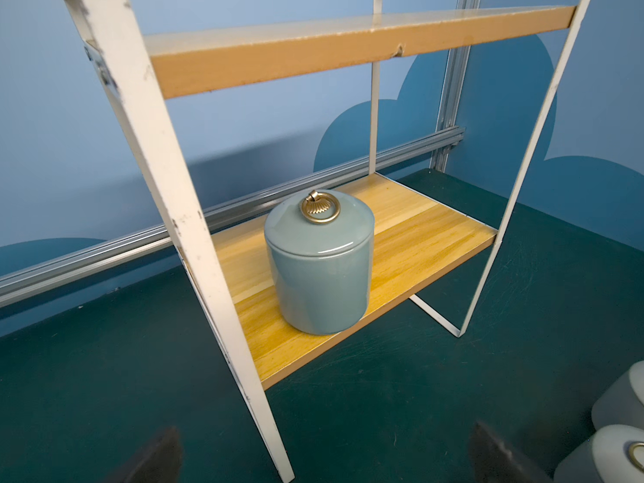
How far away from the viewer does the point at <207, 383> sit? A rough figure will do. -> 0.36 metres
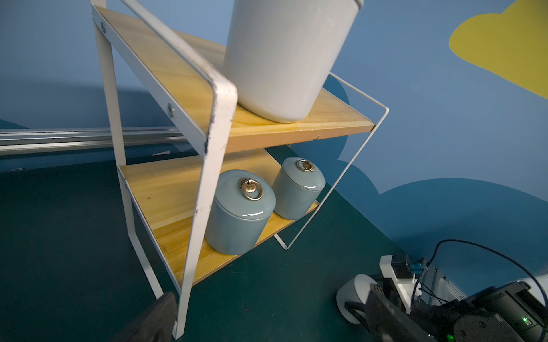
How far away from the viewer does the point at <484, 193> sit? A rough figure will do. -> 0.56 metres
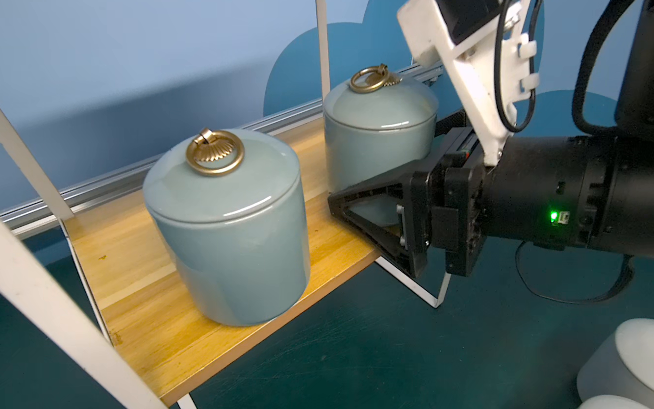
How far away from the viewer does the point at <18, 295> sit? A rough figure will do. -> 0.10 metres
